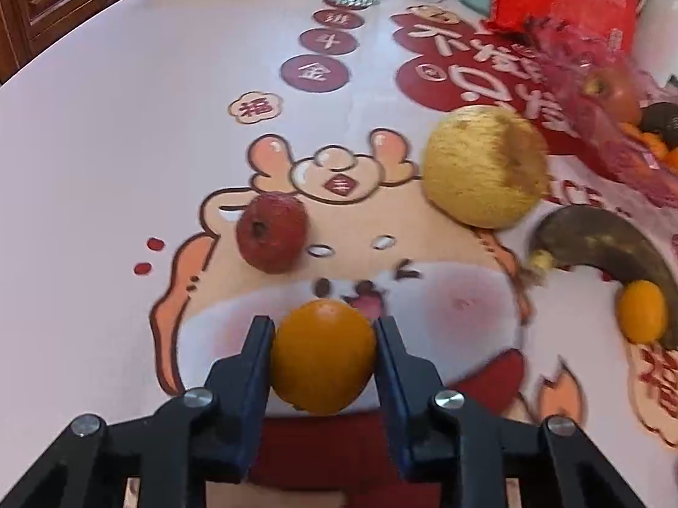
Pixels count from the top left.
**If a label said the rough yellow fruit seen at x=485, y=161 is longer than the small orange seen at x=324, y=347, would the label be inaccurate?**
No.

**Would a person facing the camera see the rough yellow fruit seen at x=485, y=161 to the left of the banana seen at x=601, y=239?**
No.

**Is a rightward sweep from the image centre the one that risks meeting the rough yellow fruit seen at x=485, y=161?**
Yes.

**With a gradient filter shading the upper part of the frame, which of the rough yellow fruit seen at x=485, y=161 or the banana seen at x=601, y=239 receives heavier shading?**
The rough yellow fruit.

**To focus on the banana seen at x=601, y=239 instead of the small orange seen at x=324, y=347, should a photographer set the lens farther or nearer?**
Farther.

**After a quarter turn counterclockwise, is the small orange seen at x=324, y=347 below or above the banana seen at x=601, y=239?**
Below.

